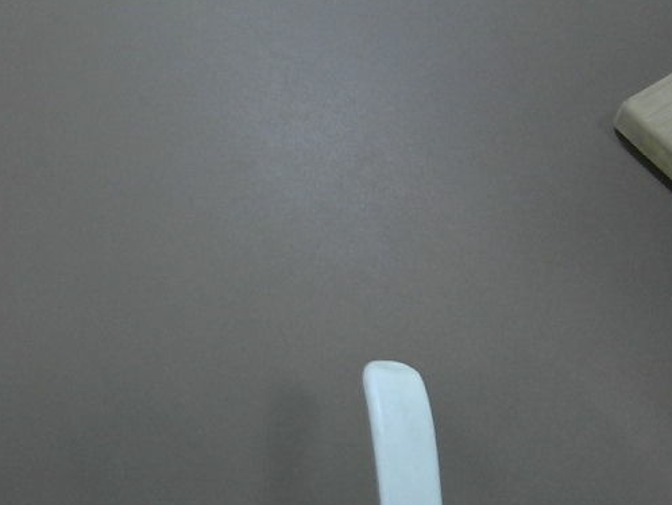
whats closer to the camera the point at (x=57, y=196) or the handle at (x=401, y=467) the handle at (x=401, y=467)
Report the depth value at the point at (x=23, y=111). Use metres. 0.351 m
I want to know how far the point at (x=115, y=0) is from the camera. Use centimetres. 38.4 cm
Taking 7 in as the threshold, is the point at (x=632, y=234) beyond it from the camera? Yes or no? yes
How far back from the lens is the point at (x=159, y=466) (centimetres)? 25.2 cm
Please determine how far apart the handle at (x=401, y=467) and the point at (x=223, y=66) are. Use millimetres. 261 mm
